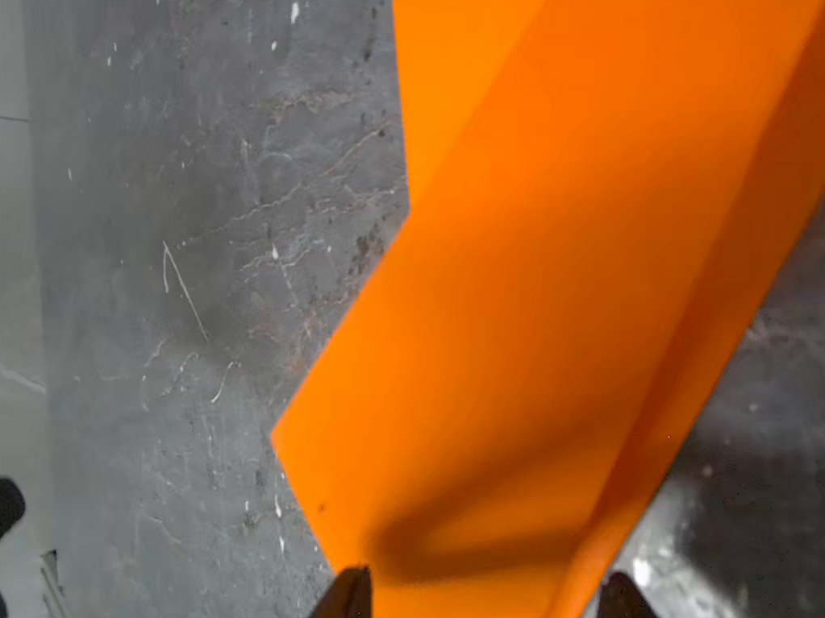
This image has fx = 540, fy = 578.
Q: What is the depth gap between the gripper fingertips and the pale forked scratch at column 164, row 242, along the approach direction only?
A: 19.6 cm
Q: Which way should I jog the tool to line it up with the pale forked scratch at column 164, row 242, left or right?
A: Left
